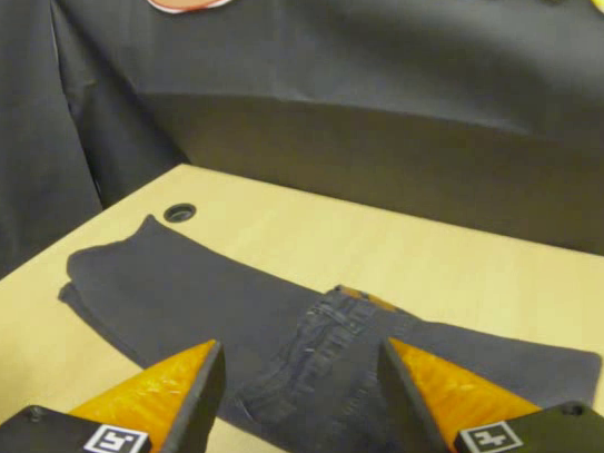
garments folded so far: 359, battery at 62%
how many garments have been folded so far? 359 garments have been folded so far.
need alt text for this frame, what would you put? A gripper with orange fingers reaches toward dark pants lying on a light wood table.
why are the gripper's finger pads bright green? they're orange, not green
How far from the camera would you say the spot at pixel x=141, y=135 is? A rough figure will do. 0.73 m.
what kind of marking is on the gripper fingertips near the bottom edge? black-and-white square tag patterns
